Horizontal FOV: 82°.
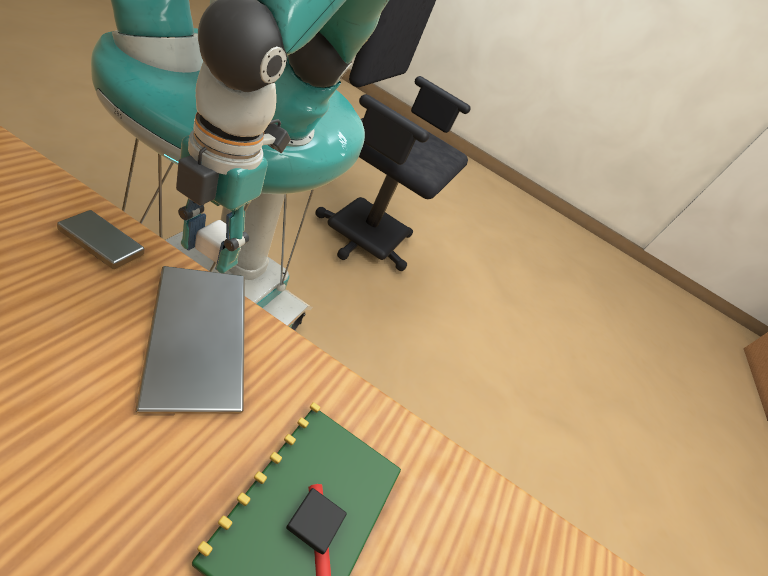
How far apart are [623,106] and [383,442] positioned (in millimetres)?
3082

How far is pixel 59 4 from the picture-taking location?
2.616 m

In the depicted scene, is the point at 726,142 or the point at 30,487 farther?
the point at 726,142

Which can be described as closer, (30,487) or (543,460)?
(30,487)

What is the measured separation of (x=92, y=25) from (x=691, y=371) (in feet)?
12.961

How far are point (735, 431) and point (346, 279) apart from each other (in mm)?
2087

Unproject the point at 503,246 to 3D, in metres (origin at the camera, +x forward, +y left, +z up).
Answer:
(2.634, -0.709, 0.246)

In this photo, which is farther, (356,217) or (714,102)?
(714,102)

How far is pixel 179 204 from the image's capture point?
1.830 metres

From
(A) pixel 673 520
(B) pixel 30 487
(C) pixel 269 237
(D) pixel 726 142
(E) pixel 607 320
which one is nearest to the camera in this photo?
(B) pixel 30 487

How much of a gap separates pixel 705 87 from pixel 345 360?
271.5 cm

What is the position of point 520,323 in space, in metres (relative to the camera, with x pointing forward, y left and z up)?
(2.162, -0.665, -0.173)

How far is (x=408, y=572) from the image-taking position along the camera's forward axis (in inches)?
18.17

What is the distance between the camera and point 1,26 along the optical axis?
7.319 ft

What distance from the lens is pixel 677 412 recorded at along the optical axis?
214.7 cm

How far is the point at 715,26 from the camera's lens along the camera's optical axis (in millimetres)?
2488

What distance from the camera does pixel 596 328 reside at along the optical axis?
2.395 meters

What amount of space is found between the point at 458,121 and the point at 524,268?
1409 millimetres

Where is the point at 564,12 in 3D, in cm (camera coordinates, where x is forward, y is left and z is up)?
(274.5, -111.6, 170.3)

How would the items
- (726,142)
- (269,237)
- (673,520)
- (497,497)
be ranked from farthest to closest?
(726,142), (673,520), (269,237), (497,497)

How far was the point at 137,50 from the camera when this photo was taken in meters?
0.815

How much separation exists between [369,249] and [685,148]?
7.447 feet

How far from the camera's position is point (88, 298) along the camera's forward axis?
538mm
